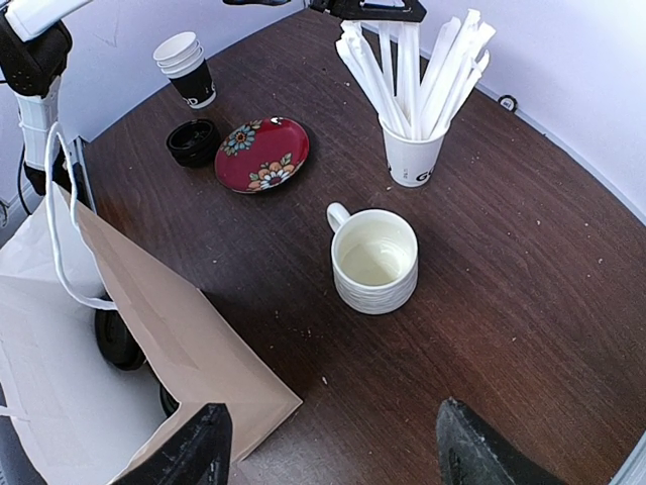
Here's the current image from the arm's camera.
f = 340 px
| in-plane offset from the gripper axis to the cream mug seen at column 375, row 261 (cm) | right by 6, down by 10 |
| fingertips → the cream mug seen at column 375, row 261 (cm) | 33 |
